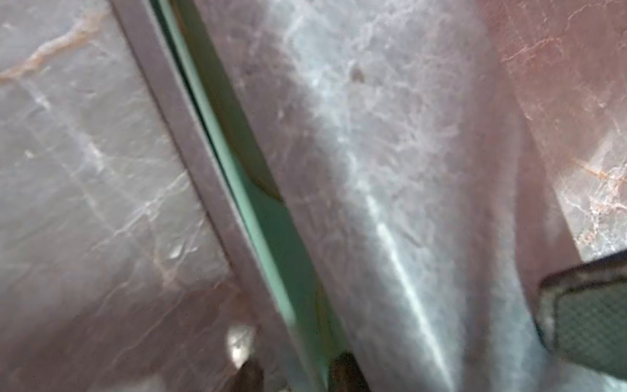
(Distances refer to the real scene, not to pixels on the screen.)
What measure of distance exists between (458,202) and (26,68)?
0.299 feet

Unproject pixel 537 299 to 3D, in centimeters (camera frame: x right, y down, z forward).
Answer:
(4.4, 1.8, 9.4)

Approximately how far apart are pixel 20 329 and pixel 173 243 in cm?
3.2

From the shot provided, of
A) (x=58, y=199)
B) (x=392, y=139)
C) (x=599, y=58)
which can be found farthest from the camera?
(x=599, y=58)

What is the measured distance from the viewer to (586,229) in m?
0.169

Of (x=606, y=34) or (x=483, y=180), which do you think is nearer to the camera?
(x=483, y=180)

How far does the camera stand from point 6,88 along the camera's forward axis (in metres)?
0.089

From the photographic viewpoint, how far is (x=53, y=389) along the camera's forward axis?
0.310 feet

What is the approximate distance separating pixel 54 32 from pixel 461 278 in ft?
0.311

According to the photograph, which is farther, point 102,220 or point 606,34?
point 606,34

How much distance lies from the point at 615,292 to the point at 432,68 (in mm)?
47

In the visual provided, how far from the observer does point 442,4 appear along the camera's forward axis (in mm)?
91

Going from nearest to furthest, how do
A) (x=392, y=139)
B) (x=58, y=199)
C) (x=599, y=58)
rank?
1. (x=392, y=139)
2. (x=58, y=199)
3. (x=599, y=58)

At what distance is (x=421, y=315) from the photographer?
7.3 cm

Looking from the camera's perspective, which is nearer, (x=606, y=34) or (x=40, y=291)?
(x=40, y=291)

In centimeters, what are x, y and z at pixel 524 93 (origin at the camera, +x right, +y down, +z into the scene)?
(7.4, -3.5, 15.7)

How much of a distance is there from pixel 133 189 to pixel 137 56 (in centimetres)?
2.8

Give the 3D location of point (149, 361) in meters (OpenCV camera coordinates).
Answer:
(-0.036, 0.033, 0.102)

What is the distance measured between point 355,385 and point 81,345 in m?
0.056

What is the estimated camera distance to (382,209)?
0.070 m

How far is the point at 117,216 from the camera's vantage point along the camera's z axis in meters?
0.099

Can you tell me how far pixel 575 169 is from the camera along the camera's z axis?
6.61 inches

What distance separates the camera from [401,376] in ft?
0.250
